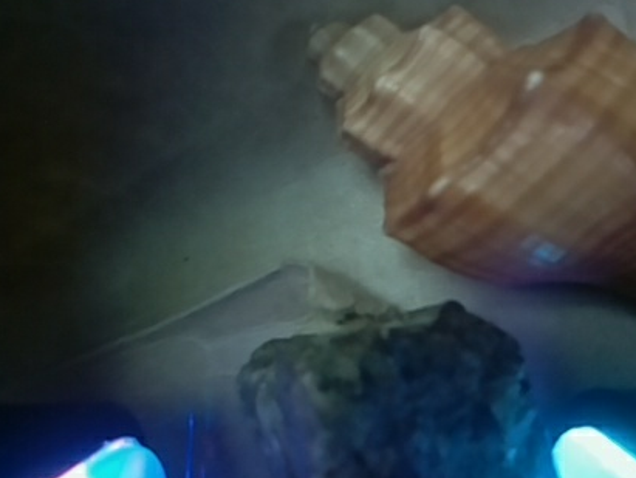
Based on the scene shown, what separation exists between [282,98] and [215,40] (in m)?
0.012

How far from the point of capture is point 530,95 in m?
0.046

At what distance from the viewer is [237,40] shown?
70mm

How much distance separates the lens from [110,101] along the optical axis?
68 millimetres

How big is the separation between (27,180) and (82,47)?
0.021 m

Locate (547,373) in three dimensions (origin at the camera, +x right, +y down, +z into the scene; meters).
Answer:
(0.030, 0.018, 0.065)

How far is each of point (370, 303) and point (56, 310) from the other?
5.0 centimetres

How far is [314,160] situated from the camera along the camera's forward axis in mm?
75

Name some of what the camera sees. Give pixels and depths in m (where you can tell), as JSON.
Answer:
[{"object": "small lumpy dark grey-brown rock", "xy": [393, 458]}, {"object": "glossy orange-brown striped spiral seashell", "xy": [554, 189], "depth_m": 0.047}]

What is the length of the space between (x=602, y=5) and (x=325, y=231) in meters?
0.050

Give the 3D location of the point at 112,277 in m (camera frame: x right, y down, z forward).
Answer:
(-0.032, 0.006, 0.079)

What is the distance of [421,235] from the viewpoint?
5.6 centimetres

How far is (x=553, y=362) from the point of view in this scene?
0.065 meters

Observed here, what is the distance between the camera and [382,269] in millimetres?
72

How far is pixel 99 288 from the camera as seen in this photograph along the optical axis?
0.080m
